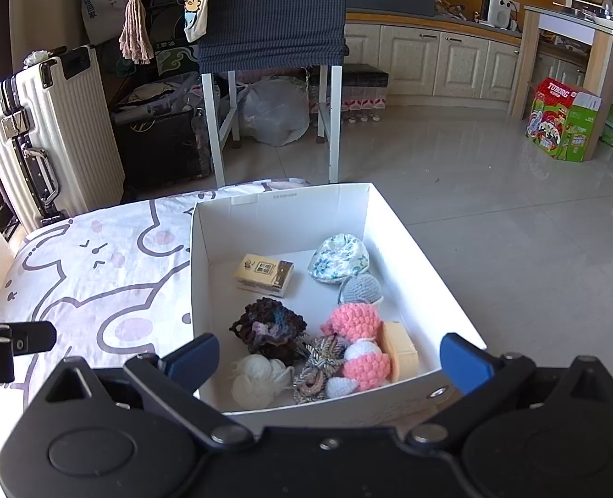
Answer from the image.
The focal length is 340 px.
> How far does the plastic bag at [274, 112] lie from the point of view of this shot?
121.0 cm
> does the floral pouch at [339, 259] sit further than 30 cm away from the lens
Return a boolean.
True
> Camera-to-white yarn ball at [255, 378] range?
33.6 cm
> how far between the small yellow house-print box at [263, 275] and the white cardboard box at [279, 204]
10.6 cm
> Find which of the green carton at [563, 122] and the small yellow house-print box at [263, 275] lies farther from the camera.
The green carton
